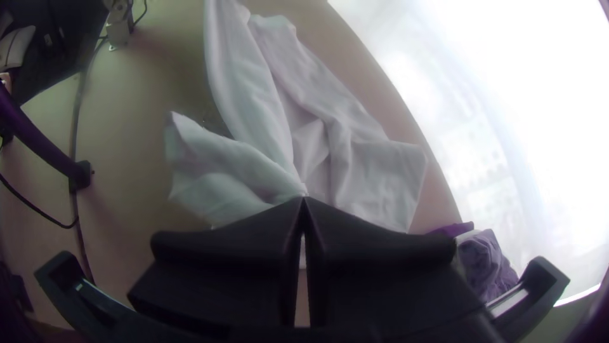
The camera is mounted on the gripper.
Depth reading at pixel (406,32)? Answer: About 669 mm.
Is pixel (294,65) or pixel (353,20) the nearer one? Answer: Pixel (294,65).
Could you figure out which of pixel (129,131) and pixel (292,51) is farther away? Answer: Pixel (292,51).
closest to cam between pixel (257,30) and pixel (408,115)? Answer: Pixel (257,30).
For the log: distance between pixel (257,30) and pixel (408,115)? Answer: About 434 mm.
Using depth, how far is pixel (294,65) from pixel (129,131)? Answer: About 347 mm.
